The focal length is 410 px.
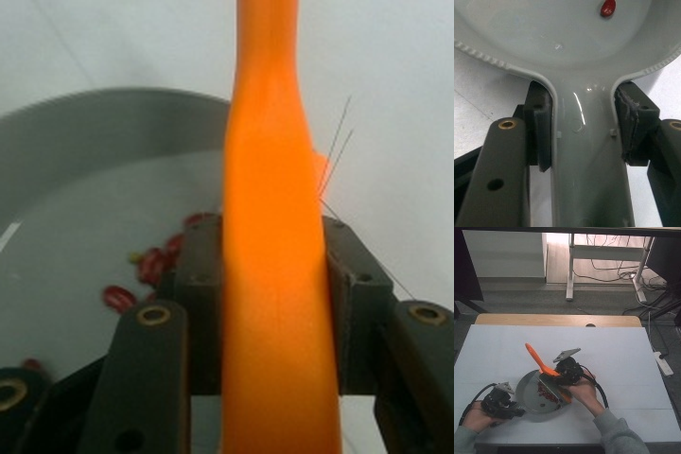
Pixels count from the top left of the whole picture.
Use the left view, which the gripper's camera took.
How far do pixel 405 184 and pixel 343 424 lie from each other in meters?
0.10

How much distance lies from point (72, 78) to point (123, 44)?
0.04m

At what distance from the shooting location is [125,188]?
0.19 m

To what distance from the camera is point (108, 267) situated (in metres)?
0.17

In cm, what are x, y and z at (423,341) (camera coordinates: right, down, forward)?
(3.0, 1.8, 6.3)

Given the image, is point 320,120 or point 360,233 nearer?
point 360,233

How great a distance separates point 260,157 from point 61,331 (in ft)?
0.37

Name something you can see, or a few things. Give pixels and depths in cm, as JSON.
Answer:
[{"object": "orange spatula", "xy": [273, 235], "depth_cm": 8.9}]

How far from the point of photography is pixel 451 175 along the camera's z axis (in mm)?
176

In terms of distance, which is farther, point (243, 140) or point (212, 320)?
point (243, 140)

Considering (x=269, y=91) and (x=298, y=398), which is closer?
(x=298, y=398)

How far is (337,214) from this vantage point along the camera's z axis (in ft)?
0.57

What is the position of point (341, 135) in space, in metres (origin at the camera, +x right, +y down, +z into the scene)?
(0.053, -0.043, 0.191)

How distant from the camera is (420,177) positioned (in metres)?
0.18

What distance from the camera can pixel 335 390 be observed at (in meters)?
0.08

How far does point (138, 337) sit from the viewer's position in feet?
0.21

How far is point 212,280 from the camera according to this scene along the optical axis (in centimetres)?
7.8

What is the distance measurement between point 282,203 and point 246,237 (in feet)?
0.04
